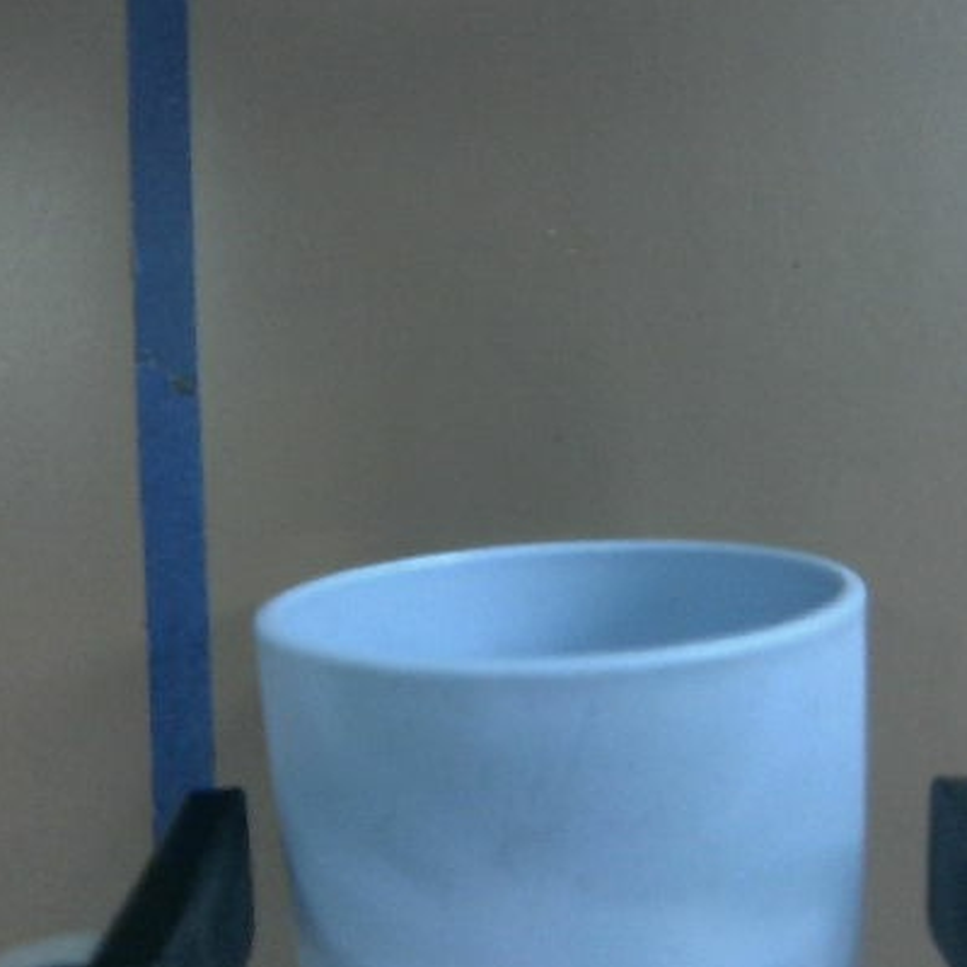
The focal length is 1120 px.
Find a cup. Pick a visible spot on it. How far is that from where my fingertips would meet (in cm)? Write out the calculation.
Where the fingertips would meet: pixel (581, 811), depth ≈ 16.0 cm
Cup: pixel (571, 765), depth ≈ 13.4 cm
Forward = object depth − fingertip depth = 13.4 − 16.0 = -2.6 cm
Right of the fingertips ≈ -0.3 cm
Down from the fingertips ≈ -1.5 cm
Distance = √(forward² + right² + down²) = √((-2.6)² + (-0.3)² + (-1.5)²) = 3.0 cm
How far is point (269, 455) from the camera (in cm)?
18.2
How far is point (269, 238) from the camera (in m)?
0.183
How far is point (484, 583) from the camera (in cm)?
17.4
